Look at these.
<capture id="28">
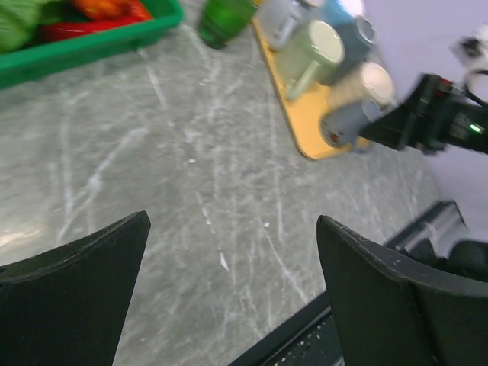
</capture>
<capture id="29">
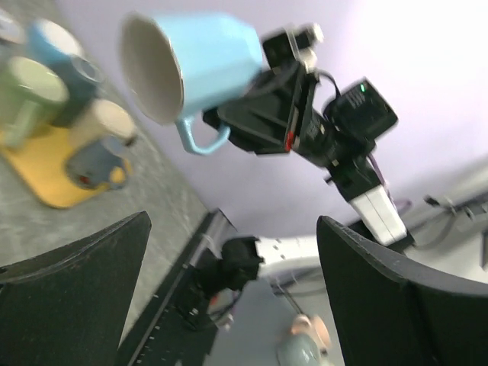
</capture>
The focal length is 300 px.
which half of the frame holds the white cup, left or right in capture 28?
right
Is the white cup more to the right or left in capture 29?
left
